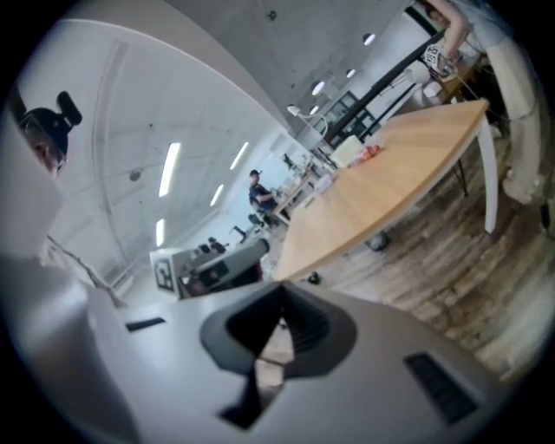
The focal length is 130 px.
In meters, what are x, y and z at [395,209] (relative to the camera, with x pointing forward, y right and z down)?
(0.306, 0.333, -0.022)

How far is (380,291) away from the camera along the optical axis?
2.409 feet

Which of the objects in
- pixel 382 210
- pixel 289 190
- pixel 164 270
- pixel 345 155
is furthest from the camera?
pixel 289 190

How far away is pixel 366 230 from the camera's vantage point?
357mm

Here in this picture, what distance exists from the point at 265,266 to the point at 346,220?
3.099ft

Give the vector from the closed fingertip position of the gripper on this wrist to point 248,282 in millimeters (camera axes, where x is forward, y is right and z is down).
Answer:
(76, -42, 46)

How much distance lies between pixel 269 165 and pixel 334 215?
17.960ft

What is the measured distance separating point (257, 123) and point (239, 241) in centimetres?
462.7

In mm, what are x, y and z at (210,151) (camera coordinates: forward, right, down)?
(4033, -2520, -2342)

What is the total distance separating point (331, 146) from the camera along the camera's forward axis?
3.362 ft

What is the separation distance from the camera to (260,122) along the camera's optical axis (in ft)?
15.167

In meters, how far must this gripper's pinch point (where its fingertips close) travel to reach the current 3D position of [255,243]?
0.069

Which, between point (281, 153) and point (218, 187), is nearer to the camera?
point (281, 153)

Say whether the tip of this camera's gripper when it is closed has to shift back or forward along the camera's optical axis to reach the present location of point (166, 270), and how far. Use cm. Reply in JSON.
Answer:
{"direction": "forward", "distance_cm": 3.6}

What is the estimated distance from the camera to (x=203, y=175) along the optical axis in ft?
15.589

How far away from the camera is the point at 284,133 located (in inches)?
186.93

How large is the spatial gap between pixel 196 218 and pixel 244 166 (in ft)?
10.545

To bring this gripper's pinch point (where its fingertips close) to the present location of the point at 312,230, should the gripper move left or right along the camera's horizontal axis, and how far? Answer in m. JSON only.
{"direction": "right", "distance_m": 0.167}

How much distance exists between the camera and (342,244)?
0.399 m

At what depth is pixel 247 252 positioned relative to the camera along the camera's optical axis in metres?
0.162

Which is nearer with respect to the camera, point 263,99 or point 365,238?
point 365,238

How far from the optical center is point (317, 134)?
590.2cm

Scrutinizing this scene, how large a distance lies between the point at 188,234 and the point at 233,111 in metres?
4.877

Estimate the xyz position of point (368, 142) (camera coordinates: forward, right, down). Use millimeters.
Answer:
(755, 631, -532)

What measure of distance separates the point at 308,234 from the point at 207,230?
19.178ft

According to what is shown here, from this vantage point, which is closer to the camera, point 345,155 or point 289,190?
point 345,155

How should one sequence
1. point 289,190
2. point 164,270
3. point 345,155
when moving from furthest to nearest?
1. point 289,190
2. point 345,155
3. point 164,270
